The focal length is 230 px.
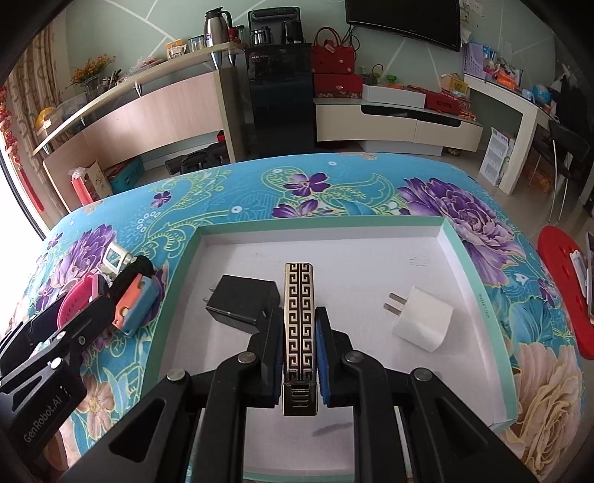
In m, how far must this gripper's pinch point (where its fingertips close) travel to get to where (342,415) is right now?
0.088

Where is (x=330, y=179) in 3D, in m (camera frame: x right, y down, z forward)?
(0.053, -0.115, 0.328)

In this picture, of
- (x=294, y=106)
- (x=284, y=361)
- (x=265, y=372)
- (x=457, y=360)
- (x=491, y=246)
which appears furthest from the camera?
(x=294, y=106)

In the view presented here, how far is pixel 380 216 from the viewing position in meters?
0.230

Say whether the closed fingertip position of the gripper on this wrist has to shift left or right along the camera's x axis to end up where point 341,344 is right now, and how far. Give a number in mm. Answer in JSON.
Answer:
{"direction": "right", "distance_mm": 18}

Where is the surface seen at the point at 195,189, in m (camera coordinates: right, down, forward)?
(-0.165, -0.110, 0.340)

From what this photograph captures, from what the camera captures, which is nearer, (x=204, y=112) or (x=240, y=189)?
(x=240, y=189)

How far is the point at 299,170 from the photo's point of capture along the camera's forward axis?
0.348 m

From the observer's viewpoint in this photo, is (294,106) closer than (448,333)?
No

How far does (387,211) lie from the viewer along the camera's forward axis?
0.912 feet

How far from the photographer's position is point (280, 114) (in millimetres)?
1041

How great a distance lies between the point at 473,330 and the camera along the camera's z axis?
0.160 m

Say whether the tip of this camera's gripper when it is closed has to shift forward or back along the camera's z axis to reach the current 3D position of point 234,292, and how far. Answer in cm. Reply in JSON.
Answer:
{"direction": "forward", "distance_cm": 5.3}

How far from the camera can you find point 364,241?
245 millimetres

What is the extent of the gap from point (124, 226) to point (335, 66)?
4.564 feet

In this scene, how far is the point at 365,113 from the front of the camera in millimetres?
1084

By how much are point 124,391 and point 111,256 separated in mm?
176

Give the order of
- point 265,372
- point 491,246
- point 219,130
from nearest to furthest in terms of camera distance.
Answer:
point 265,372 → point 491,246 → point 219,130

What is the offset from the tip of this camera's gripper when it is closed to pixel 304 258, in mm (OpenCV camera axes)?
(8, -34, 108)

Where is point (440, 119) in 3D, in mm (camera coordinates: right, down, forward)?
(960, -904, 1088)

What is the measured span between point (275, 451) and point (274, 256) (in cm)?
18.7

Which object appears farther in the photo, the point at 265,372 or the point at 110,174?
the point at 110,174

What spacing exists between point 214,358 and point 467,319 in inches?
9.38

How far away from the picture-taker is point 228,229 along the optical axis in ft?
0.803

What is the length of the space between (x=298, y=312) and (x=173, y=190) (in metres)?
0.350

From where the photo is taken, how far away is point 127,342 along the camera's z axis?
0.182 metres

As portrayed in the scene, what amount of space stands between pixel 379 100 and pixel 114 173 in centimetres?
179.9
